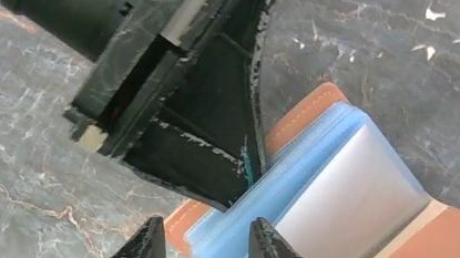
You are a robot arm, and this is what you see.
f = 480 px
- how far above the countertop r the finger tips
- 4.4in
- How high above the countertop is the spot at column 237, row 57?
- 4.0in
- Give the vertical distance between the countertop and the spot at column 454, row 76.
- 0.0in
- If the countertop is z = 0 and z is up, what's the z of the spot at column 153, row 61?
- 4.7in
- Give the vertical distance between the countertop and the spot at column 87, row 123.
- 5.0in
